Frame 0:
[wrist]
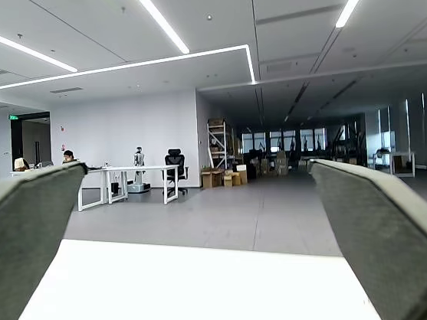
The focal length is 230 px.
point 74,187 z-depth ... 0.086 m
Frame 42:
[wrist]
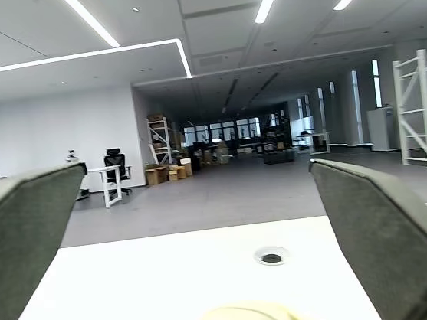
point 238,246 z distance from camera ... 0.445 m
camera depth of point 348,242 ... 0.076 m
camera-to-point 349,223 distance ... 0.074 m
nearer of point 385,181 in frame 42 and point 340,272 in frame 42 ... Point 385,181 in frame 42
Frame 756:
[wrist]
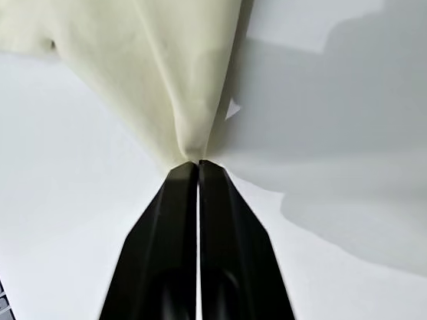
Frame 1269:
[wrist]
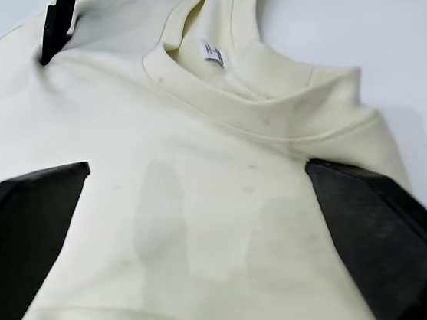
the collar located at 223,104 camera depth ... 0.116 m
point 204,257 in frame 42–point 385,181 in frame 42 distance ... 0.399 m
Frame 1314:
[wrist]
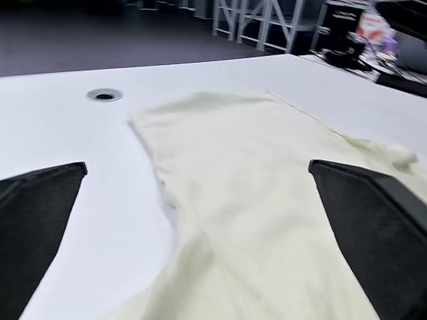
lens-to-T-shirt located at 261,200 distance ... 0.250 m
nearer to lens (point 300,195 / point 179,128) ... Point 300,195
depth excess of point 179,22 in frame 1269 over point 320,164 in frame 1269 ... 0.077 m
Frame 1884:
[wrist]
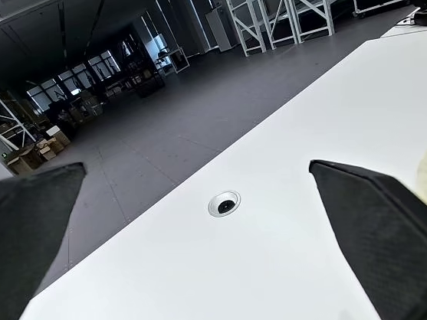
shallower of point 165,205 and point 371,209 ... Point 371,209
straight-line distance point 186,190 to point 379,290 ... 0.475 m
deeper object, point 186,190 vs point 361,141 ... Point 186,190
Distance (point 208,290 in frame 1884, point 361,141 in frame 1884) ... 0.351 m
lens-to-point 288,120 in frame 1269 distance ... 0.096 m
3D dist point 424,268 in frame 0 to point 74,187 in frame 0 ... 0.104 m
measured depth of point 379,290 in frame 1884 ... 0.061 m
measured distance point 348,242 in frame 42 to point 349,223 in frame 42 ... 0.007 m
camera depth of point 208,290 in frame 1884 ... 0.290 m
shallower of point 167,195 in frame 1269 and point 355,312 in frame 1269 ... Point 355,312 in frame 1269
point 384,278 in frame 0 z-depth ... 0.060 m
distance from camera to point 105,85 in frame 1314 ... 0.457 m
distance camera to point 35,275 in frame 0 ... 0.063 m
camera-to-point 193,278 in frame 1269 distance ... 0.098 m
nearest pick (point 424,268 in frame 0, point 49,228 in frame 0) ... Point 424,268 in frame 0
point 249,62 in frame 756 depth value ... 0.094 m
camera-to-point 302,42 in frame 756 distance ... 0.084 m
